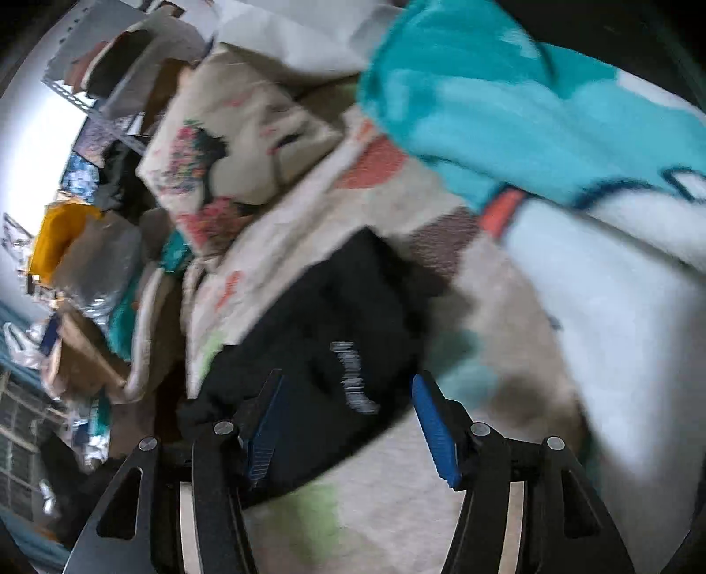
The spot at pixel x=332, y=98 is at a depth of 43 cm.
The spot at pixel x=526, y=420 appears at a camera distance of 13 cm.
The spot at pixel x=347, y=78 has a depth from the camera of 40 cm.
The image puts the spot at pixel x=386, y=167 at a depth of 29 cm.
